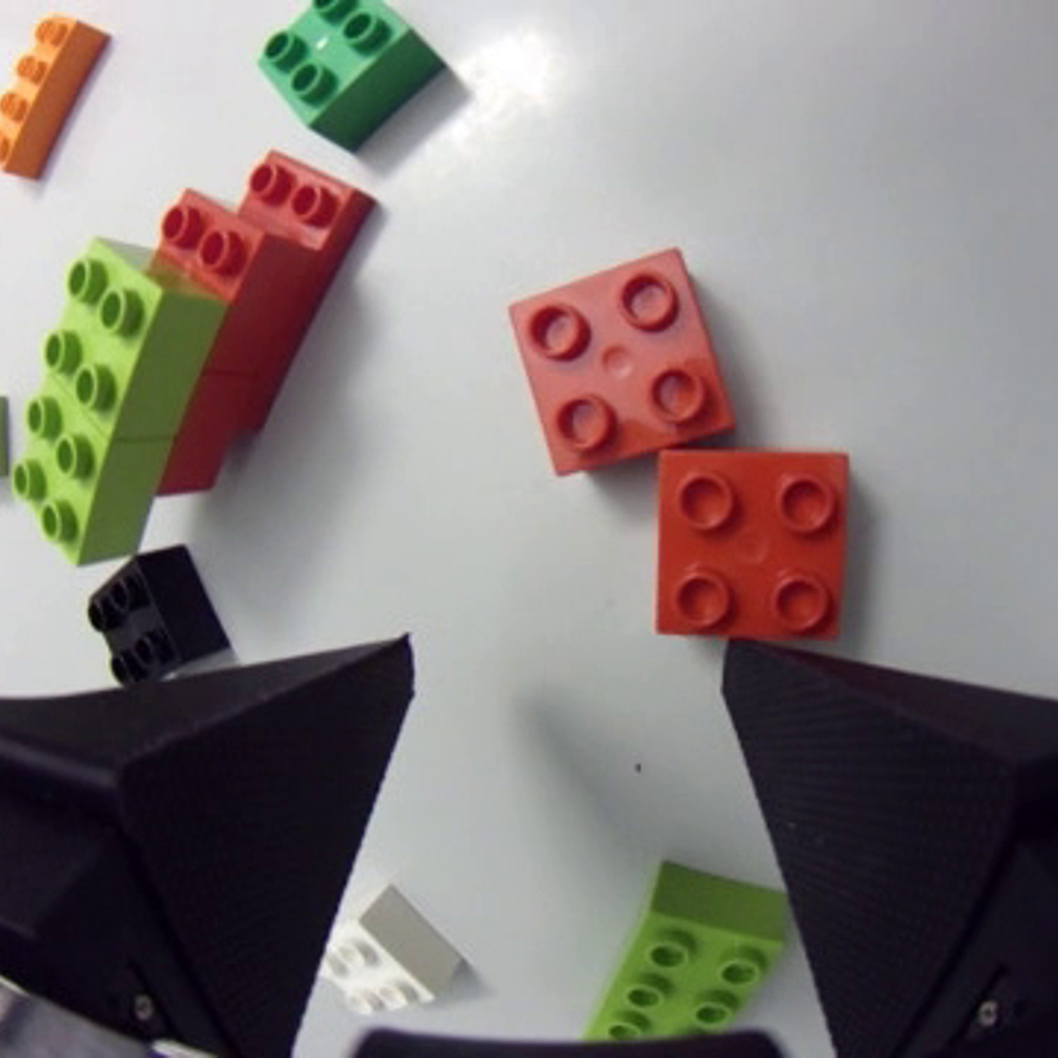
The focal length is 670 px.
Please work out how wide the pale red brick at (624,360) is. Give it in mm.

31 mm

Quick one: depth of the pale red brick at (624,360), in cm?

11 cm

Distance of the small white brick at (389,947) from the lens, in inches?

5 in

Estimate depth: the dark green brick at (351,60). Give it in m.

0.12 m

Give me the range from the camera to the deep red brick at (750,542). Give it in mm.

104 mm

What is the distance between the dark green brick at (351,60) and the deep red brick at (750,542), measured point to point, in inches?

5 in

